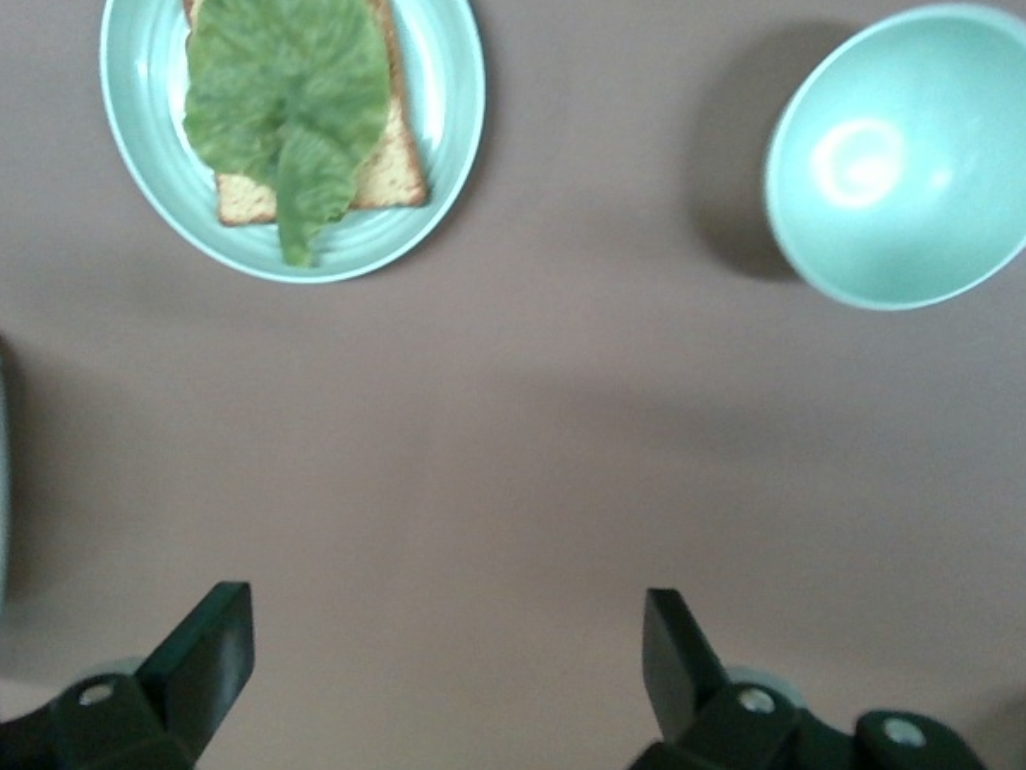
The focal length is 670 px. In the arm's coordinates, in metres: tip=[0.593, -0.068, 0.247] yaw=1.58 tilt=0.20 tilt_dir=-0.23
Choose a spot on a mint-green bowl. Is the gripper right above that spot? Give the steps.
Mint-green bowl: at (901, 158)
Where the gripper would land: (493, 359)
Error right in the image ≈ 0.218 m
Error up in the image ≈ 0.112 m
Image right, in the arm's axes = (cos(yaw), sin(yaw)) = (cos(1.58), sin(1.58)) = (-0.009, 1.000)
Image up, in the arm's axes = (-sin(yaw), cos(yaw)) = (-1.000, -0.009)
Move = error right * image right + error up * image up = 0.218 * (-0.009, 1.000) + 0.112 * (-1.000, -0.009) = (-0.114, 0.217) m
New position = tip + move = (0.593, -0.068) + (-0.114, 0.217) = (0.479, 0.149) m
Distance to move = sqrt((-0.114)^2 + 0.217^2) = 0.245 m
Lined up (within 0.02 m)? 0.245 >= 0.02, so no
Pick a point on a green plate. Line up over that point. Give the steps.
Green plate: at (453, 108)
Where the gripper would land: (493, 359)
Error right in the image ≈ -0.018 m
Error up in the image ≈ 0.141 m
Image right, in the arm's axes = (cos(yaw), sin(yaw)) = (cos(1.58), sin(1.58)) = (-0.009, 1.000)
Image up, in the arm's axes = (-sin(yaw), cos(yaw)) = (-1.000, -0.009)
Move = error right * image right + error up * image up = -0.018 * (-0.009, 1.000) + 0.141 * (-1.000, -0.009) = (-0.141, -0.019) m
New position = tip + move = (0.593, -0.068) + (-0.141, -0.019) = (0.452, -0.087) m
Distance to move = sqrt((-0.141)^2 + (-0.019)^2) = 0.142 m
Lined up to begin with (within 0.02 m)? 0.142 >= 0.02, so no
